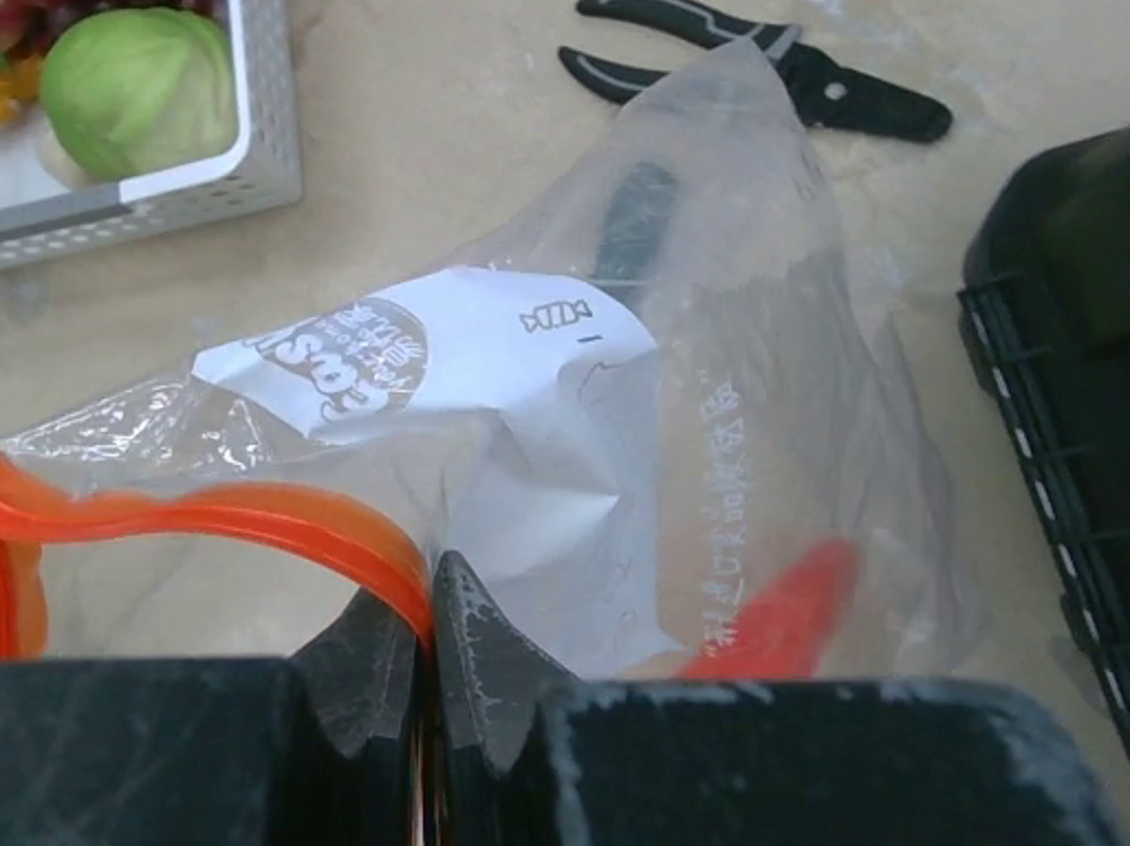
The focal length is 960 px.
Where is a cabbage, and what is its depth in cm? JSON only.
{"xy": [133, 73], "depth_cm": 41.5}
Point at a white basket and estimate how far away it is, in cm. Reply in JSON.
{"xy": [42, 228], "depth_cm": 43.6}
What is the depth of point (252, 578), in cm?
46.1
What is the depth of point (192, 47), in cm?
42.5
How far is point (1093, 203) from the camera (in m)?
0.252
